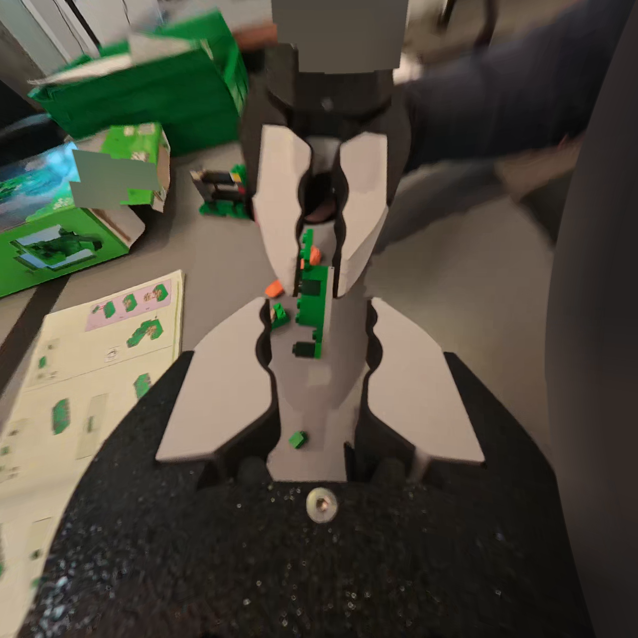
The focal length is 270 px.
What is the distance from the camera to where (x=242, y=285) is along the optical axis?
0.29 m

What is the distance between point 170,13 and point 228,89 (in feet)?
2.16

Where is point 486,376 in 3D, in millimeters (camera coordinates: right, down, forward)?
(125, 43, 199)

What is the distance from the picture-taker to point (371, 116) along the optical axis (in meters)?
0.15

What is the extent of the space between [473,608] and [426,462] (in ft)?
0.08

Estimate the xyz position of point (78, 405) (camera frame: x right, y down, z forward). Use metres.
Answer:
(-0.227, 0.081, 0.252)

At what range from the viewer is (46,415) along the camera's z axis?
25.3cm

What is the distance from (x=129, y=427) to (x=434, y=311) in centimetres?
22.6

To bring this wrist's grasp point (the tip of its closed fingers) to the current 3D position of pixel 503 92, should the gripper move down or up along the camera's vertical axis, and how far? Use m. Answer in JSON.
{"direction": "up", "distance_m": 0.178}

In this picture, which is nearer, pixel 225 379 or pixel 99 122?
pixel 225 379

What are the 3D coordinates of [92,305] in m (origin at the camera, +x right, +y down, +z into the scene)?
(-0.271, -0.016, 0.321)

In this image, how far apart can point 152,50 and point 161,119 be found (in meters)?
0.09

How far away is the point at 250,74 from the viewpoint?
23.28 inches

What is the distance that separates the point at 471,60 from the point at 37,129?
3.231ft

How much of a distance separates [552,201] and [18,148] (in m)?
1.17

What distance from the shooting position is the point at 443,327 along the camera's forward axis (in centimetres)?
22.5

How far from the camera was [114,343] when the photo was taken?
284mm

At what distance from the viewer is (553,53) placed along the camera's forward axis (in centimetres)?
21.4

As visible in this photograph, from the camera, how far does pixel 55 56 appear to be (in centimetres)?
272.7

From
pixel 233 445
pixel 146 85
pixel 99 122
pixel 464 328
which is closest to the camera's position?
pixel 233 445

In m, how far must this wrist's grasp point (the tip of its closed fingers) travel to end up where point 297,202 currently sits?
0.05

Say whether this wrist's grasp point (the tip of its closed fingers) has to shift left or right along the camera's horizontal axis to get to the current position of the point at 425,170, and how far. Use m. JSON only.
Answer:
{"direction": "right", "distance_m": 0.133}

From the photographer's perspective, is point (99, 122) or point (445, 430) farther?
point (99, 122)

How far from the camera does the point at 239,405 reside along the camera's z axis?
0.07 m

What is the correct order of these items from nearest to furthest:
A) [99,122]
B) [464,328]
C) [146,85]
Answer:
[464,328] → [146,85] → [99,122]

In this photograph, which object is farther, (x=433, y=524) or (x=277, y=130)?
(x=277, y=130)

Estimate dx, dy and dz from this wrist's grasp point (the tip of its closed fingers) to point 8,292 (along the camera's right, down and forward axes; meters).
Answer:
(-0.423, -0.027, 0.220)
